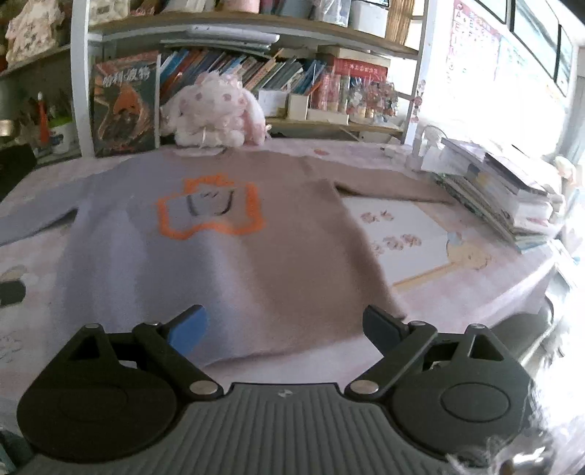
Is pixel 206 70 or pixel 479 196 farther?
pixel 206 70

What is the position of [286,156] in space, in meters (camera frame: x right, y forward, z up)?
(0.009, 0.521, 0.172)

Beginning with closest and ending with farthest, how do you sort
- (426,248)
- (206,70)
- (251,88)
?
(426,248), (206,70), (251,88)

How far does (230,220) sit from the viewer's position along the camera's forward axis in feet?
1.089

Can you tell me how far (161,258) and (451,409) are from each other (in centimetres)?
27.2

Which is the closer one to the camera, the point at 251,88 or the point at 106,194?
the point at 106,194

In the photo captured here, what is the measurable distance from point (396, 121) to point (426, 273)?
27.29 inches

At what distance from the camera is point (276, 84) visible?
650 millimetres

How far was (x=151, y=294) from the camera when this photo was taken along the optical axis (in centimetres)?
22.4

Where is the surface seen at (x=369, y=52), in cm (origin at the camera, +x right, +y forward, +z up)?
(26.9, 66.4, 59.1)

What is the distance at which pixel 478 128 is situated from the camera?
117.0cm

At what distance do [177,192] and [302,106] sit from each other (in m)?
0.465

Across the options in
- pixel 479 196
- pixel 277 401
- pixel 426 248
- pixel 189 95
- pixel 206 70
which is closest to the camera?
pixel 277 401

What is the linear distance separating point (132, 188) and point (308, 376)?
353 millimetres

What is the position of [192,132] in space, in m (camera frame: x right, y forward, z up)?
(-0.193, 0.529, 0.237)

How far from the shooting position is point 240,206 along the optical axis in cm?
35.5

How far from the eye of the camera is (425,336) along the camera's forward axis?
7.4 centimetres

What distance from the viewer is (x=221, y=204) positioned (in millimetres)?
351

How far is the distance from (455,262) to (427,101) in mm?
1073

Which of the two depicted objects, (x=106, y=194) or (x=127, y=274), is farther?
(x=106, y=194)

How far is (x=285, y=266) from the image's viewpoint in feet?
0.908

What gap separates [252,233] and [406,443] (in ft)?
0.945

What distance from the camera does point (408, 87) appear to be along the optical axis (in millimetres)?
752
